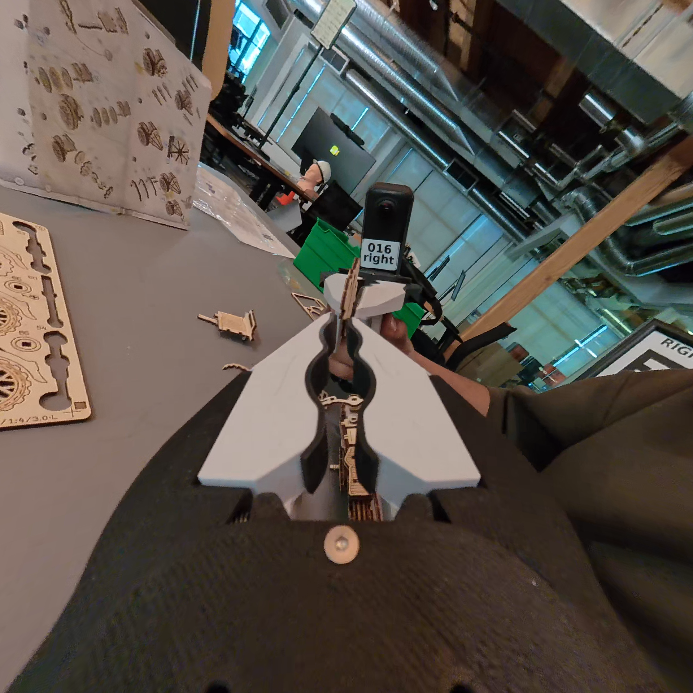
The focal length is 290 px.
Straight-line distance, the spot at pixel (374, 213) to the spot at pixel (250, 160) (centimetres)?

Looks like 260.4 cm.

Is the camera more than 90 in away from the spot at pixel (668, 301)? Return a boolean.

true

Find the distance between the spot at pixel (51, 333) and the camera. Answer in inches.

Estimated at 6.2 in.

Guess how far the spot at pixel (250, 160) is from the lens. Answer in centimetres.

Around 234.6 cm.

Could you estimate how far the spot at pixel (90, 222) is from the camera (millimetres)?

249 mm.

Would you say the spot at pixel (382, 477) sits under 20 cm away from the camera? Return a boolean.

true

